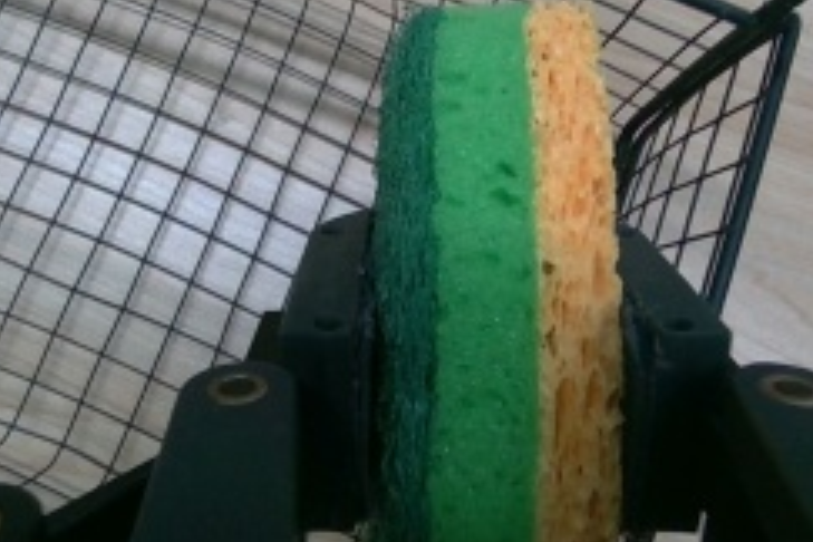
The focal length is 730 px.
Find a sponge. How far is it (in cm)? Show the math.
Location: (493, 526)
Endpoints: (381, 312), (615, 317)
Size in pixels = sqrt((615 - 381)**2 + (317 - 312)**2) = 234 px
True size ~ 2.4 cm
Distance = focal length * true size / size in pixels = 730 * 2.4 / 234 = 7.5 cm
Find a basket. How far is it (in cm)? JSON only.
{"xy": [81, 8], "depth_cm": 20.3}
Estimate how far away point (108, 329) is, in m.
0.19
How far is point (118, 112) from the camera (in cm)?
19.7
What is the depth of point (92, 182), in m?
0.19
